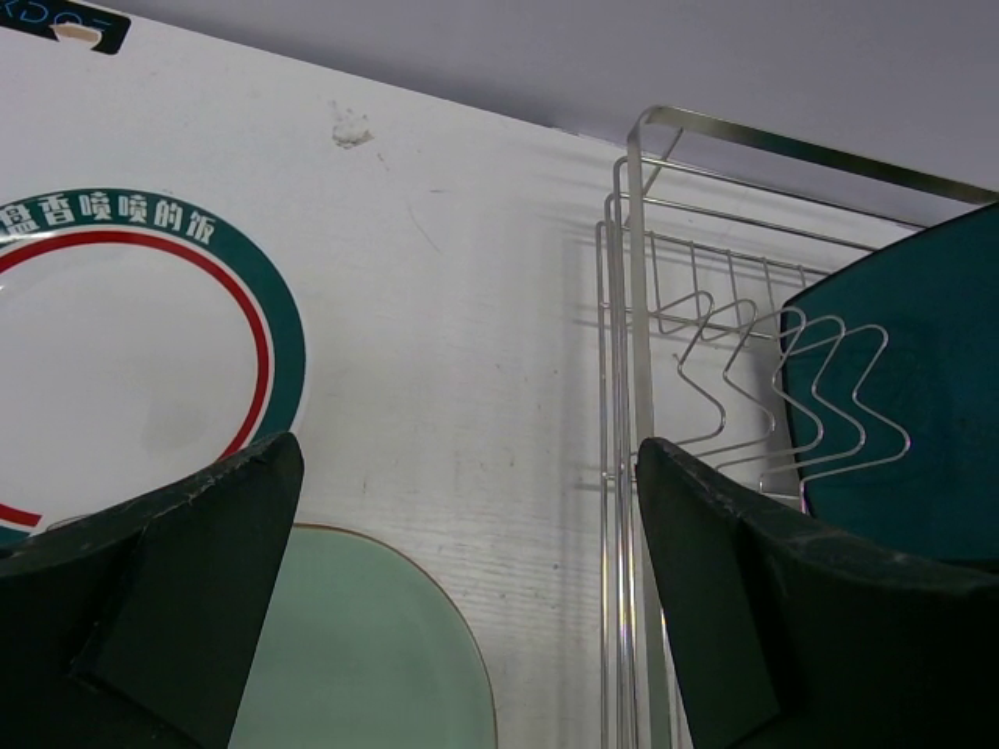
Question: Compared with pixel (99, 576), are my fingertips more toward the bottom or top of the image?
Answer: top

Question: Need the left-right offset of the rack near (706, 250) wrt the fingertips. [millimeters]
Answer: right by 164

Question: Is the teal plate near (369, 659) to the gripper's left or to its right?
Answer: left

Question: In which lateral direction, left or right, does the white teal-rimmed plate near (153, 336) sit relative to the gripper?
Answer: left

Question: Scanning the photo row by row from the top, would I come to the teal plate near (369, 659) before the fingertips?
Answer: no

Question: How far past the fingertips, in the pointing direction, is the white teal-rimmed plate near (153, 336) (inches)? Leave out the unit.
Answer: 5.5

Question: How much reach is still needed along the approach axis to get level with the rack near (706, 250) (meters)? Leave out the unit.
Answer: 0.278

